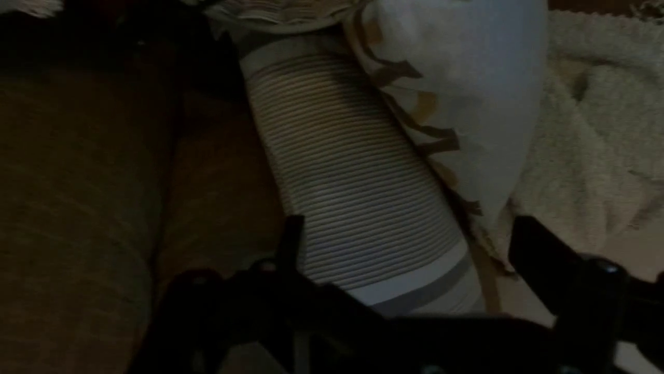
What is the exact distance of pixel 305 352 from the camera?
0.10 m
